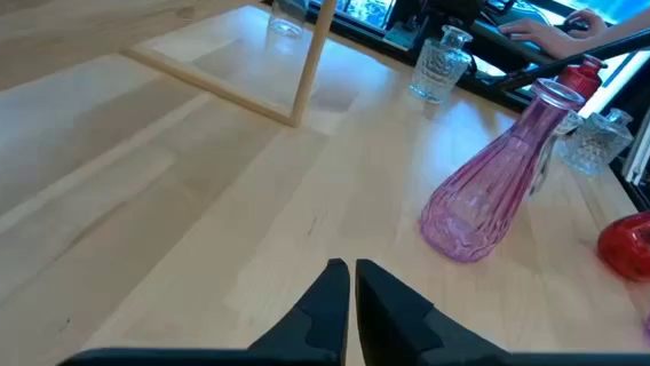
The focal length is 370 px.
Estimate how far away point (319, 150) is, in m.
0.38
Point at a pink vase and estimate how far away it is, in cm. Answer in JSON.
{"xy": [469, 209], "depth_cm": 29.8}
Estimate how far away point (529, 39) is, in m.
0.77
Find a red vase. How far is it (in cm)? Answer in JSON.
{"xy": [637, 240], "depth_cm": 36.1}
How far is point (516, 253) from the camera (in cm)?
35.1
